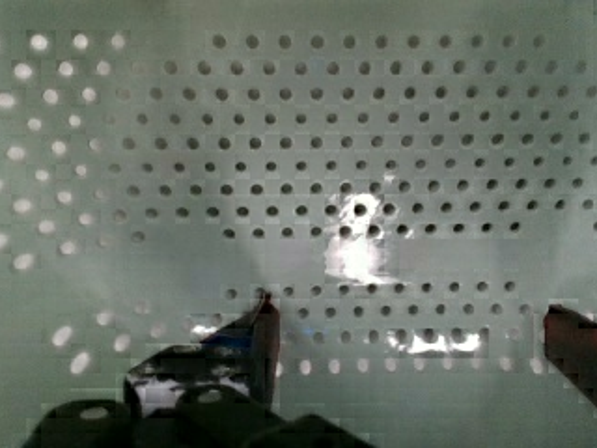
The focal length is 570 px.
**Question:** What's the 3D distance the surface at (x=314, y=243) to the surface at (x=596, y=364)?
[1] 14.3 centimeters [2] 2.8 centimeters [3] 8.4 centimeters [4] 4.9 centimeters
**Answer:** 3

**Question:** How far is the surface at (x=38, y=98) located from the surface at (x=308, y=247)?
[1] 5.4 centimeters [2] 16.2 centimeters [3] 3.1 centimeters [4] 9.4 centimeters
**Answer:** 4

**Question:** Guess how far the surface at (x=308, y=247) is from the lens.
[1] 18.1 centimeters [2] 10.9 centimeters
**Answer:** 1

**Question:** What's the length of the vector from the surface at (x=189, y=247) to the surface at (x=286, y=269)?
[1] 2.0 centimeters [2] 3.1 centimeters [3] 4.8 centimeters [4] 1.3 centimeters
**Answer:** 2

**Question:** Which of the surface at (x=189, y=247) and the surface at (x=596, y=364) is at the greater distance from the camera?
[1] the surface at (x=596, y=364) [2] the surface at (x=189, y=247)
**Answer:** 2

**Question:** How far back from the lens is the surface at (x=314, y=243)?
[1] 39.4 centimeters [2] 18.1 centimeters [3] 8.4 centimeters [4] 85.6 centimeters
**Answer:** 2

